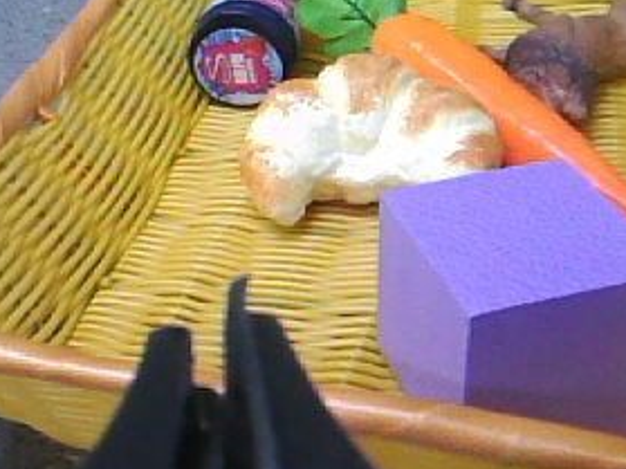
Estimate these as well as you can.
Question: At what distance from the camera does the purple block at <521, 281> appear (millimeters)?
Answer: 300 millimeters.

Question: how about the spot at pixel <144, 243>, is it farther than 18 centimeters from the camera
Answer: Yep.

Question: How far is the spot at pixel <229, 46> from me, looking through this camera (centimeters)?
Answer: 47 centimeters.

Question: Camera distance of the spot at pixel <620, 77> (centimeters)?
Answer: 51 centimeters.

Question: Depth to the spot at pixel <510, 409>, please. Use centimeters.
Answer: 31 centimeters.

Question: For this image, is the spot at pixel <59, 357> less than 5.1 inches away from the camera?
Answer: Nope.

